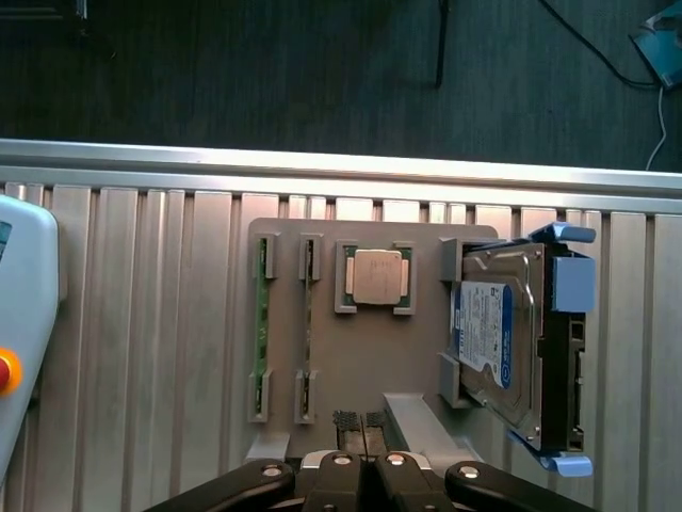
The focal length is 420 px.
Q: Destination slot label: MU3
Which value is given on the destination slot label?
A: MU3
Q: Guess how far the spot at (19,291) is from the lens. Use centimetres. Roughly is fine.
A: 31
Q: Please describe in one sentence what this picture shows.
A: A gripper is positioned over a grey fixture holding computer components, including a processor, two upright memory modules and a hard drive, on a ribbed metal surface.
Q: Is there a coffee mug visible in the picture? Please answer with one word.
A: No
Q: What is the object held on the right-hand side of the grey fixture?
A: A hard drive
